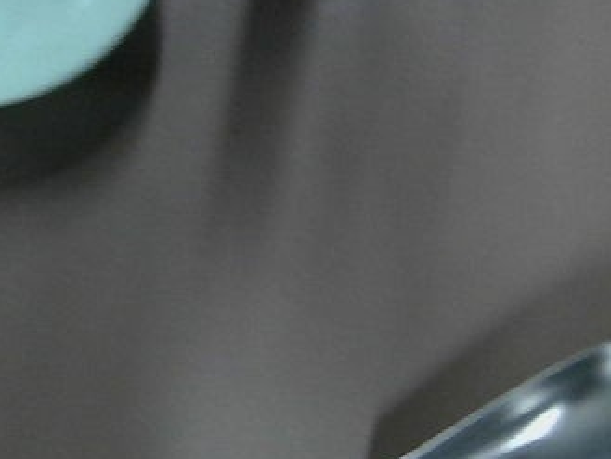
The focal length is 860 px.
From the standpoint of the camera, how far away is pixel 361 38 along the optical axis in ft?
1.085

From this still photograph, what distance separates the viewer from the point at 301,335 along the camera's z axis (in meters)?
0.325

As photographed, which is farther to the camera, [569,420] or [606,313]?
[606,313]

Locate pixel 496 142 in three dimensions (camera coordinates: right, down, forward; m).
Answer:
(0.072, -0.033, 0.333)

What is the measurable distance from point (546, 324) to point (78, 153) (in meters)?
0.188

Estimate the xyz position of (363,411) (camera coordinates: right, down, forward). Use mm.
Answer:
(22, 69, 326)

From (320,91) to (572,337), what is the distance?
133 mm

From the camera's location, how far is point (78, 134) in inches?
12.62

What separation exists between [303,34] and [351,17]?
19mm

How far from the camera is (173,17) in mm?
325

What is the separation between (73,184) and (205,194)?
5.0 centimetres

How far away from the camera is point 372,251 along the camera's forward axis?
32.8 centimetres

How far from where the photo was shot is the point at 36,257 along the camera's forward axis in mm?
318

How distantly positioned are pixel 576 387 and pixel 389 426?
0.069 meters

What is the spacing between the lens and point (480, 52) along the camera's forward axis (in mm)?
334

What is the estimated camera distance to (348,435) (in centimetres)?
32.6

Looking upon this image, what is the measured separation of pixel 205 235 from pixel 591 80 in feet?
0.516

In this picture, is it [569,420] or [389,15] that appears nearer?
[569,420]

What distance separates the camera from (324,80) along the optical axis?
32.9 cm

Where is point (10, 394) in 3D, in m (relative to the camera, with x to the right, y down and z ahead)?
(-0.112, 0.063, 0.316)

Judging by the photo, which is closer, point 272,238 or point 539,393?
point 539,393
